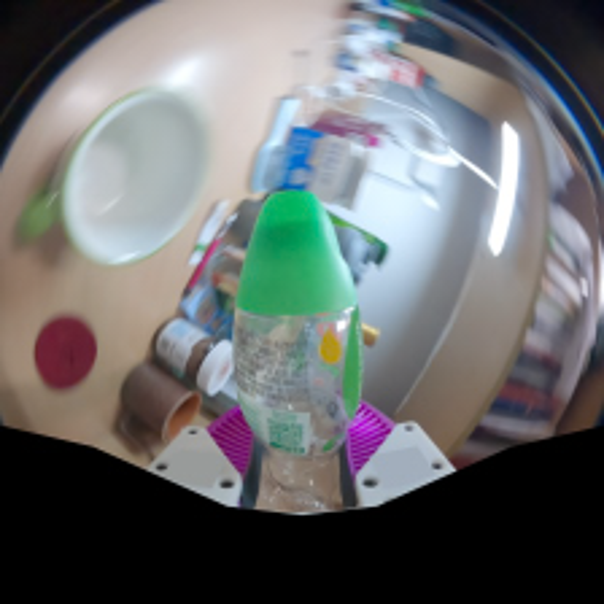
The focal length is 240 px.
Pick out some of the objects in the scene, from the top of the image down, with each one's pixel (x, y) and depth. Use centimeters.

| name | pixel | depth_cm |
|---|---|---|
| brown bottle with white cap | [192, 354] | 27.2 |
| brown cup | [163, 403] | 23.3 |

